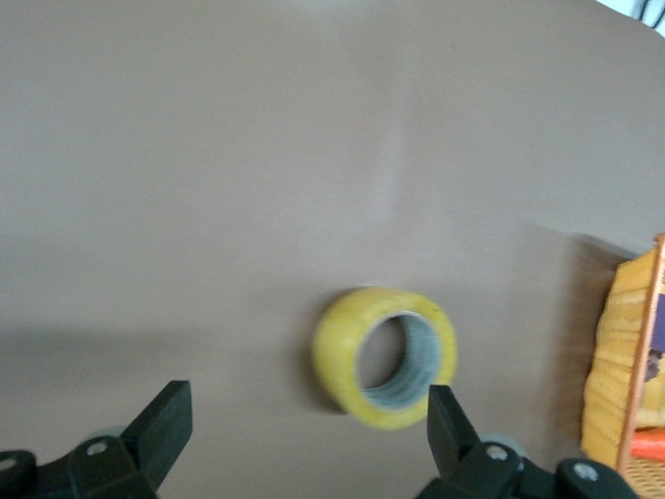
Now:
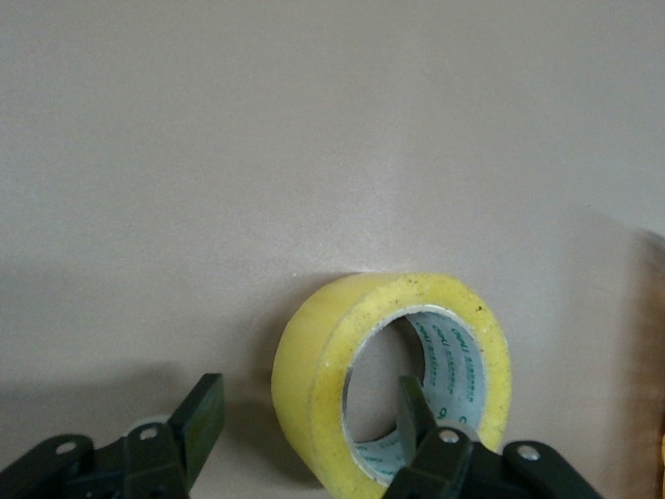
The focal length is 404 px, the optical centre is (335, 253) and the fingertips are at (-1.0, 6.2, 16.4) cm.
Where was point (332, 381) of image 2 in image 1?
[348, 356]
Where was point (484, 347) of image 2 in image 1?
[439, 332]
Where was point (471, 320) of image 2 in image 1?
[430, 318]
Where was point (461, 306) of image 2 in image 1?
[425, 310]
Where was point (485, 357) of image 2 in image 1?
[440, 338]
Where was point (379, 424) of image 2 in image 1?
[378, 378]
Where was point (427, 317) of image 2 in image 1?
[404, 317]
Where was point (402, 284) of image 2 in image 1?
[387, 301]
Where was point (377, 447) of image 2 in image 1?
[377, 391]
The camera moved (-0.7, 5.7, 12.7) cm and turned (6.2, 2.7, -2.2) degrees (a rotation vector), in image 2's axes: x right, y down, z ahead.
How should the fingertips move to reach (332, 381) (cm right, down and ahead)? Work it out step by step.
Match in image 1: (348, 356)
Lens distortion: small
Without the rotation = (348, 356) rotated by (-6.2, -2.7, 2.2) degrees = (324, 404)
Parallax in y = 404 - 381 = 23 px
Pixels from centre = 404 - 253 = 151 px
Depth = (focal length * move down - pixels from centre * move ahead) / parallax = (404 * 5.7 - 151 * 12.7) / 23 = (2302.8 - 1917.7) / 23 = 385.1 / 23 = 16.7 cm
Right of the camera = (x - centre x) * depth / focal length = (332 - 335) * 16.7 / 404 = -0.1 cm
Down from the camera = (y - centre y) * depth / focal length = (381 - 253) * 16.7 / 404 = 5.3 cm
From the fingertips = (right, down, depth) - fingertips = (-0.1, 5.3, 16.7) - (-1.0, 6.2, 16.4) = (0.9, -0.9, 0.3) cm
Between the fingers? yes
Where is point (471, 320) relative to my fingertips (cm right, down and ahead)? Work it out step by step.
Match in image 1: (430, 318)
Lens distortion: small
Without the rotation = (430, 318) rotated by (-6.2, -2.7, 2.2) degrees = (409, 366)
Parallax in x = 409 - 471 = -62 px
Pixels from centre = 409 - 335 = 74 px
Depth = (focal length * move right - pixels from centre * move ahead) / parallax = (404 * (-0.7) - 74 * 12.7) / (-62) = (-282.8 - 939.8) / (-62) = -1222.6 / (-62) = 19.7 cm
Right of the camera = (x - centre x) * depth / focal length = (471 - 335) * 19.7 / 404 = 6.6 cm
Down from the camera = (y - centre y) * depth / focal length = (320 - 253) * 19.7 / 404 = 3.3 cm
From the fingertips = (right, down, depth) - fingertips = (6.6, 3.3, 19.7) - (-1.0, 6.2, 16.4) = (7.6, -2.9, 3.3) cm
Between the fingers? no
